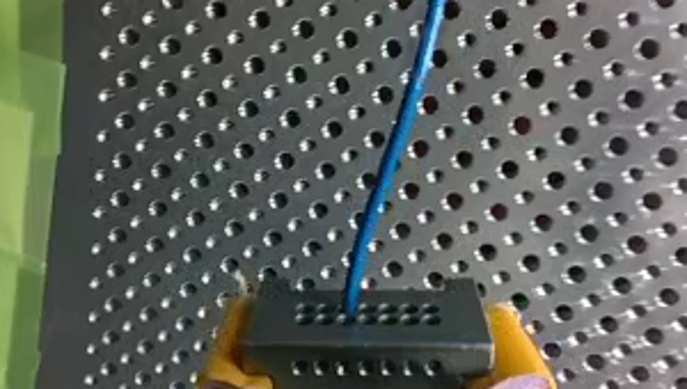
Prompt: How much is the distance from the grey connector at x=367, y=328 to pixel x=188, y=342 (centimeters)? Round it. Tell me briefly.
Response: Straight-line distance, the grey connector at x=367, y=328 to pixel x=188, y=342: 27 centimeters.

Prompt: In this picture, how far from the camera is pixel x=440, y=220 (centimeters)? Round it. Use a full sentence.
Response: From the lens, pixel x=440, y=220 is about 31 centimeters away.

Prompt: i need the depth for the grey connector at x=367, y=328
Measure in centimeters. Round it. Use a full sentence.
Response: Seen from the camera, the grey connector at x=367, y=328 lies at a depth of 12 centimeters.

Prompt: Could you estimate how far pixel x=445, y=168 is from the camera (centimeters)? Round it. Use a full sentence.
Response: Looking through the camera, pixel x=445, y=168 is about 31 centimeters away.

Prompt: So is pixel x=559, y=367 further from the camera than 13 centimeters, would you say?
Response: Yes

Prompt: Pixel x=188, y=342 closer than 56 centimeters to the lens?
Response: Yes

